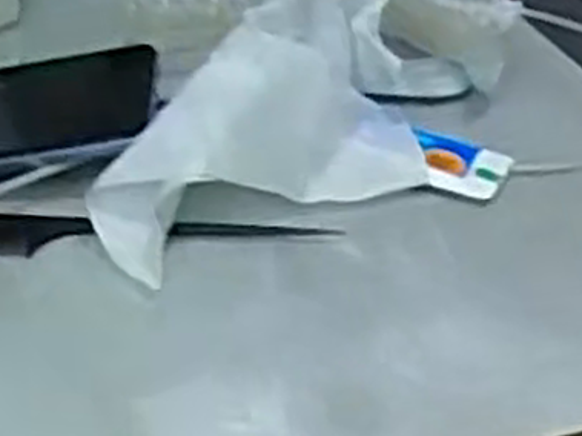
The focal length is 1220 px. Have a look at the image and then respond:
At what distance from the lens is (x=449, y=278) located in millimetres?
446

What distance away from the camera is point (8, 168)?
0.477m

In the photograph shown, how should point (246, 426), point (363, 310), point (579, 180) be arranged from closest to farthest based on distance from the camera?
point (246, 426) → point (363, 310) → point (579, 180)

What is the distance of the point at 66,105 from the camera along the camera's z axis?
0.541m

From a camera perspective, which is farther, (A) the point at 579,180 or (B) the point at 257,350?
(A) the point at 579,180

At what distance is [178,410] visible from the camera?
389 millimetres

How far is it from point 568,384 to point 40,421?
16.7 cm

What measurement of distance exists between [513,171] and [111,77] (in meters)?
0.175

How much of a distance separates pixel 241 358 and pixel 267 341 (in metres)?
0.013

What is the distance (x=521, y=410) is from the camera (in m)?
0.388

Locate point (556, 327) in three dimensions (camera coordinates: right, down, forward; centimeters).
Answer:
(8.8, 3.6, 42.1)

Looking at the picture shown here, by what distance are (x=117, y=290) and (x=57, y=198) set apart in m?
0.055

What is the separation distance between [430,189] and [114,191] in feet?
0.406

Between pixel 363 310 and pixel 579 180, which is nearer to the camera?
pixel 363 310

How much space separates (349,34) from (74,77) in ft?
0.397

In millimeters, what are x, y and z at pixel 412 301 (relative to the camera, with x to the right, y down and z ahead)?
(42, 29, 435)

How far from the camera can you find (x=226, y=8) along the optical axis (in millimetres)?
584

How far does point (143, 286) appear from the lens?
44.1 centimetres

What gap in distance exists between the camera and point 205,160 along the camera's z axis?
0.450 m

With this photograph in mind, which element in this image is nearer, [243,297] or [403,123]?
[243,297]

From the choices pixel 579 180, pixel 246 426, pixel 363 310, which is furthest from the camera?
pixel 579 180

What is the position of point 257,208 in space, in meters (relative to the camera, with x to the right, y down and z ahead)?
(-0.013, -0.004, 0.464)

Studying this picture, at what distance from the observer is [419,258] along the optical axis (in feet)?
1.491
